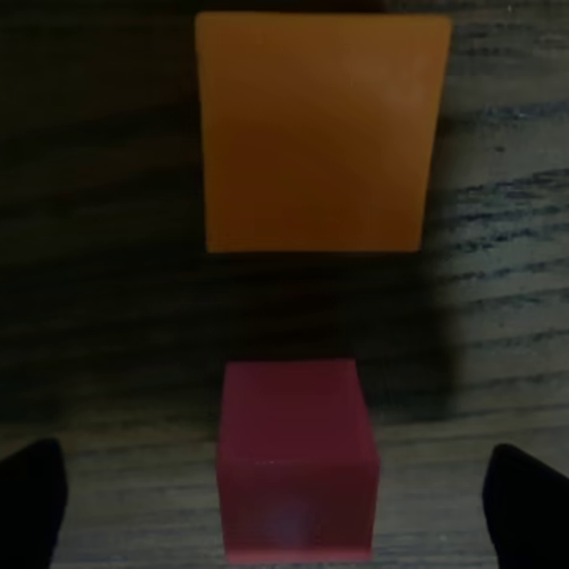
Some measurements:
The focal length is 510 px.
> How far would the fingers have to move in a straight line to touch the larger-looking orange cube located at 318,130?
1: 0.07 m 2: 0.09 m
1
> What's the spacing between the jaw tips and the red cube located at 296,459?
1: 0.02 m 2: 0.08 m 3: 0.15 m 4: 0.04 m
1
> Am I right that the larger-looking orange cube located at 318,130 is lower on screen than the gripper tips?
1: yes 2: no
2
